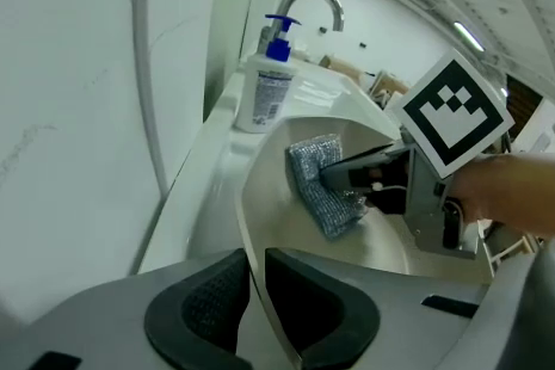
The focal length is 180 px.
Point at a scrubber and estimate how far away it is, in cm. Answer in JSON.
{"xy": [320, 186], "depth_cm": 21.0}
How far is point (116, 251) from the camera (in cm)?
8.1
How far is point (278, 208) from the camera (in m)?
0.182
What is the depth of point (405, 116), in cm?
10.6
